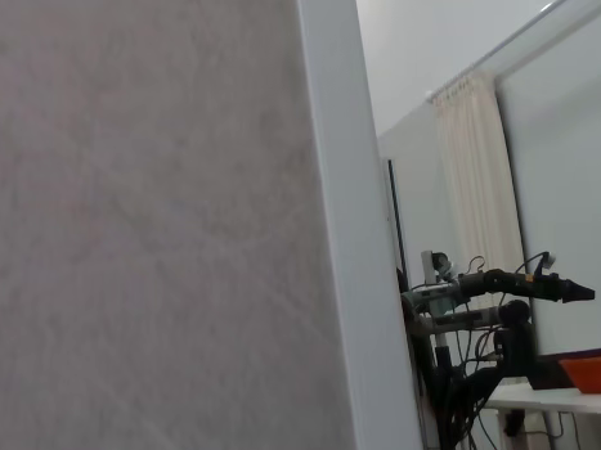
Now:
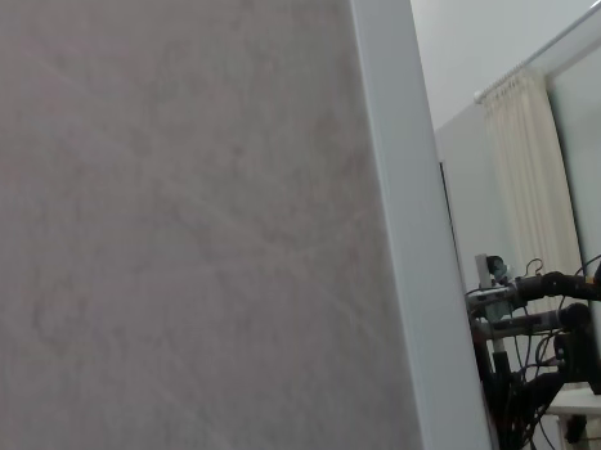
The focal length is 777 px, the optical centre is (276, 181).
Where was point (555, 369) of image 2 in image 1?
[494, 364]
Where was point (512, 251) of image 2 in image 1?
[459, 248]
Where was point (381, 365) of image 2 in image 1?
[316, 358]
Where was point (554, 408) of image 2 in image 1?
[493, 402]
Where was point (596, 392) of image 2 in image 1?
[534, 387]
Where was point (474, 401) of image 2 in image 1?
[405, 394]
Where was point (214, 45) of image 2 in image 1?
[159, 36]
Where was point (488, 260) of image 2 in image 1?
[433, 256]
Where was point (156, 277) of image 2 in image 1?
[93, 267]
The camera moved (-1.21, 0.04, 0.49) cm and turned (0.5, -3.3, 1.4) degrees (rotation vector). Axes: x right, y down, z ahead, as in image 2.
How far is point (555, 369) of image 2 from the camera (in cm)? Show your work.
In image 1: (494, 364)
Lens distortion: small
Corrected for the turn = (494, 364) rotated by (-0.5, 3.3, -1.4) degrees = (548, 369)
Parallax in x = 548 − 555 = -7 px, too small to triangulate
Depth ≈ 175.3 cm
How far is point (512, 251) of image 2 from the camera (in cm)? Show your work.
In image 1: (459, 248)
Lens distortion: small
Corrected for the turn = (459, 248) rotated by (-0.5, 3.3, -1.4) degrees = (509, 251)
Parallax in x = 509 − 512 = -3 px, too small to triangulate
Depth ≈ 276.7 cm
